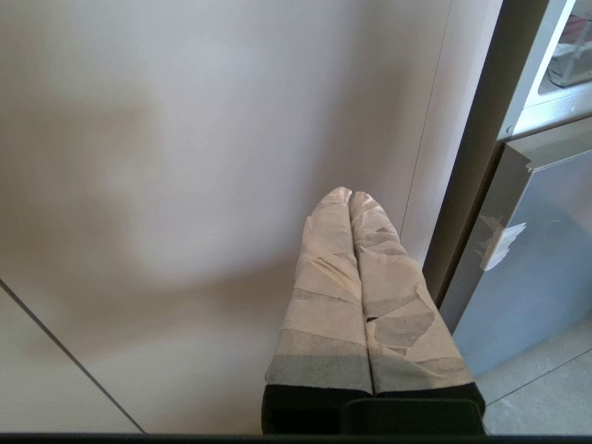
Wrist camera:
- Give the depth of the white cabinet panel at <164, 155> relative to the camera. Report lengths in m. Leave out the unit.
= 0.356
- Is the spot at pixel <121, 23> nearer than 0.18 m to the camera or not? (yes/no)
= no
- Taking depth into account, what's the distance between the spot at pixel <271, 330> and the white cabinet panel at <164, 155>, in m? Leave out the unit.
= 0.364
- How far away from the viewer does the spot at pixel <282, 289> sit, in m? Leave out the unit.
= 0.568
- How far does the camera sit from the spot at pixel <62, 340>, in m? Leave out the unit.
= 0.456
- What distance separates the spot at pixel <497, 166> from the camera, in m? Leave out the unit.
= 0.524
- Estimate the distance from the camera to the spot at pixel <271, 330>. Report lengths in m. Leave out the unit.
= 0.630
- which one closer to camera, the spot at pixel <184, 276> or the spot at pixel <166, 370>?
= spot at pixel <184, 276>
